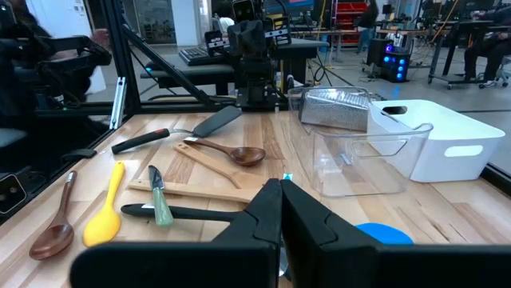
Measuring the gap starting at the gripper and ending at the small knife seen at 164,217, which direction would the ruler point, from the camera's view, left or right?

left

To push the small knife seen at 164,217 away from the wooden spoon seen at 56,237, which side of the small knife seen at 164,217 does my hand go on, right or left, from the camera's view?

left

